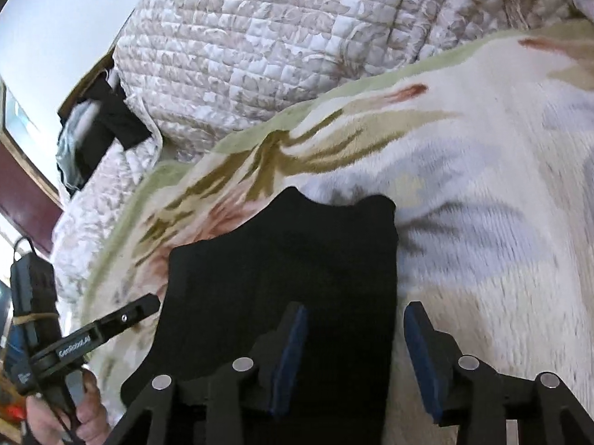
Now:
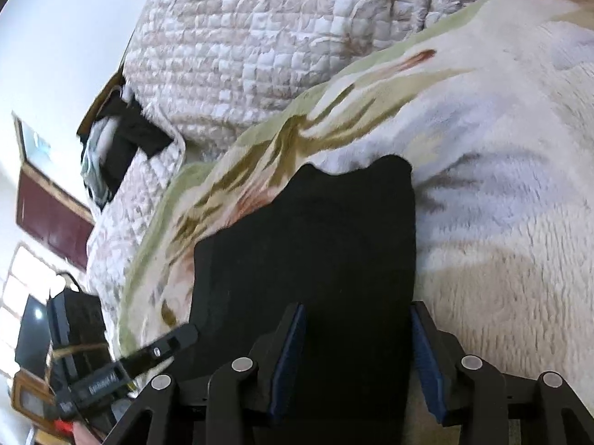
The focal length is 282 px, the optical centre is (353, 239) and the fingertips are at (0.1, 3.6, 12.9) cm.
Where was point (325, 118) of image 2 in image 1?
[308, 139]
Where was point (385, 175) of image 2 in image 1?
[371, 214]
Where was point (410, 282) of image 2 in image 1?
[389, 319]
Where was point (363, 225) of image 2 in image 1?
[346, 259]
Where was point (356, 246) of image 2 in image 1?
[338, 279]
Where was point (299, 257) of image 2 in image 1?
[280, 281]
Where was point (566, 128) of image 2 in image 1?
[546, 187]
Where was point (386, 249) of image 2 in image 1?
[368, 285]
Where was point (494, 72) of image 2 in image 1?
[483, 121]
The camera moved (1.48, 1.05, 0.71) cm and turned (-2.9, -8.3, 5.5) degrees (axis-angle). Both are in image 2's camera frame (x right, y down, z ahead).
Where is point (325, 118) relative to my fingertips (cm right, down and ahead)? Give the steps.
Match in image 1: (308, 139)
Lens distortion: small
Corrected for the turn = (308, 139) rotated by (2.9, 8.3, -5.5) degrees = (339, 127)
Shift in x = 339 - 325 = 14 px
Pixels from centre = 339 - 353 = -14 px
Depth = (focal length * move right - pixels from centre * move ahead) / shift = (282 * 1.48 - (-14) * 0.71) / 14 = (417.36 - (-9.94)) / 14 = 427.3 / 14 = 30.5 cm
Right of the camera ~ -3.2 cm
Down from the camera ~ -14.0 cm
From the fingertips = (right, down, depth) - fingertips = (-3.2, -14.0, 30.5) - (0.1, 3.6, 12.9) = (-3.3, -17.6, 17.6) cm
Between the fingers? no
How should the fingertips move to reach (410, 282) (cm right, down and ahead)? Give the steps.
Match in image 1: (389, 319)
Lens distortion: small
Corrected for the turn = (389, 319) rotated by (2.9, 8.3, -5.5) degrees = (438, 300)
Shift in x = 438 - 410 = 28 px
Pixels from centre = 438 - 353 = 85 px
Depth = (focal length * move right - pixels from centre * move ahead) / shift = (282 * 1.48 - 85 * 0.71) / 28 = (417.36 - 60.35) / 28 = 357.01 / 28 = 12.8 cm
Right of the camera = (x - centre x) * depth / focal length = (410 - 353) * 12.8 / 282 = 2.6 cm
Down from the camera = (y - centre y) * depth / focal length = (282 - 239) * 12.8 / 282 = 2.0 cm
From the fingertips = (right, down, depth) - fingertips = (2.6, 2.0, 12.8) - (0.1, 3.6, 12.9) = (2.5, -1.6, -0.1) cm
Between the fingers? maybe
